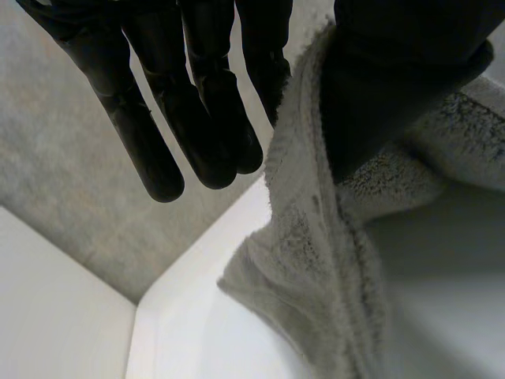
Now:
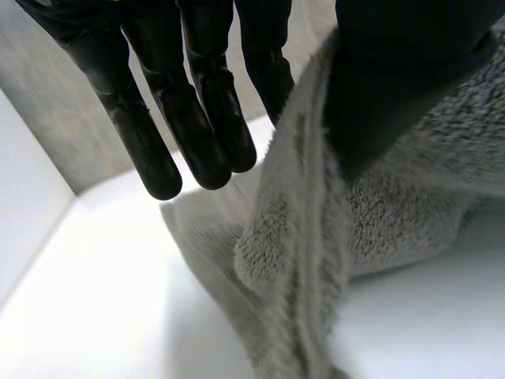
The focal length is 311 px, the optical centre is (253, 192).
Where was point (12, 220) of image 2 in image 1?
[92, 355]
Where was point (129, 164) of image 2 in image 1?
[171, 257]
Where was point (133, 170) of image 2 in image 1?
[177, 260]
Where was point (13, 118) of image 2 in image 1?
[61, 259]
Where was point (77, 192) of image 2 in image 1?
[135, 301]
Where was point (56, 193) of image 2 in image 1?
[119, 311]
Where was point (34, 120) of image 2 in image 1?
[78, 252]
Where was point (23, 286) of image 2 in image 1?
out of view
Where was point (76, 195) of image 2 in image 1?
[136, 304]
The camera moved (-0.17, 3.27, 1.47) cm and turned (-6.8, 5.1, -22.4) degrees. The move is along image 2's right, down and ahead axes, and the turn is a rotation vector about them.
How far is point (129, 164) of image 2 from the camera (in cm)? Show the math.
In image 1: (171, 257)
Lens distortion: small
Corrected for the turn = (171, 257) rotated by (6.8, -5.1, 22.4) degrees = (130, 180)
Shift in y = 180 − 164 = 16 px
Pixels from centre = 180 − 192 = -12 px
Depth = (focal length × move down − pixels from centre × move ahead) ÷ shift = (311 × 3.27 − (-12) × 1.47) ÷ 16 = (1016.97 − (-17.64)) ÷ 16 = 1034.61 ÷ 16 = 64.7 cm
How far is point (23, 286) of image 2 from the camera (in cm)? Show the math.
In image 1: out of view, so can't triangulate
Depth by eye ≈ 37.5 cm
